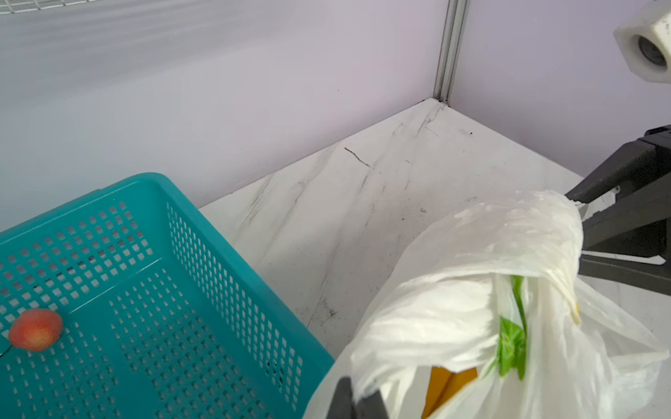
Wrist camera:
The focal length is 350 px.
farther from lens, the surface at <366, 64> or the surface at <78, 412>:
surface at <366, 64>
lens-to-surface at <296, 31> distance (inches):
20.6
estimated depth of the surface at <562, 323> (inches):
4.6
